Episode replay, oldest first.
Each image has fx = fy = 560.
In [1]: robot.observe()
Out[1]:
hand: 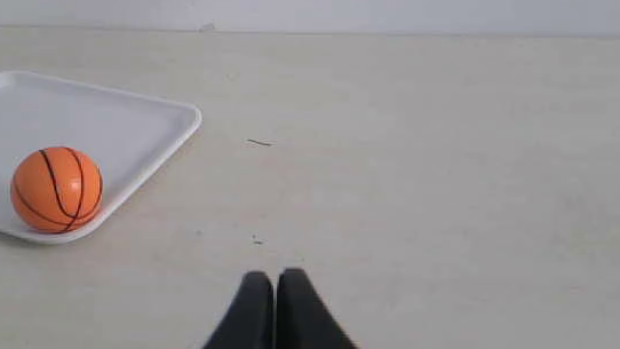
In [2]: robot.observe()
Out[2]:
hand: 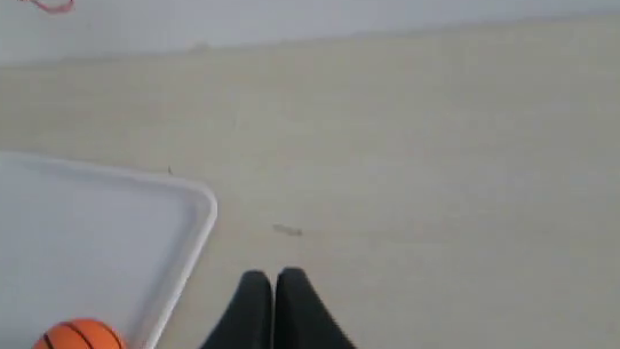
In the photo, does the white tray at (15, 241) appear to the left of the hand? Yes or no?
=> Yes
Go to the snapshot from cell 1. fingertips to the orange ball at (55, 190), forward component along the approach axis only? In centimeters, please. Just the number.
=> 23.9
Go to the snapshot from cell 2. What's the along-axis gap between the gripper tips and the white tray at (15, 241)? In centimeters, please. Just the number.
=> 31.8
